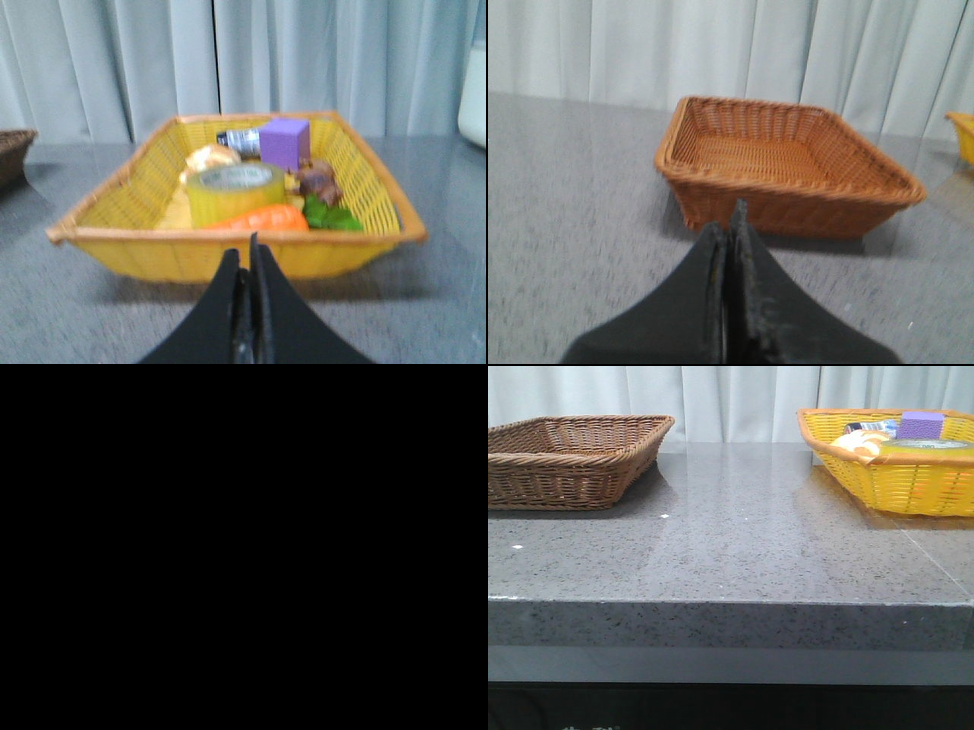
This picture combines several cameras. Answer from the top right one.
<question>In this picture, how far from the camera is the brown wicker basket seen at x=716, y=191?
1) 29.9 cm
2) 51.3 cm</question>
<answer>1</answer>
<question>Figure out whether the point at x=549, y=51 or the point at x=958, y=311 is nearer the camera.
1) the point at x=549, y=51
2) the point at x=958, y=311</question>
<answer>2</answer>
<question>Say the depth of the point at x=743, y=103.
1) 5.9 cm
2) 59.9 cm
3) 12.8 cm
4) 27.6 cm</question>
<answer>2</answer>
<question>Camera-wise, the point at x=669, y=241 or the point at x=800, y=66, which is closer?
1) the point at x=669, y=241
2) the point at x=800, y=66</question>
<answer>1</answer>
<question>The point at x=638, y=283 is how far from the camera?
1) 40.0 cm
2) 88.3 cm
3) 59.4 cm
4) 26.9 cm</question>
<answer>4</answer>
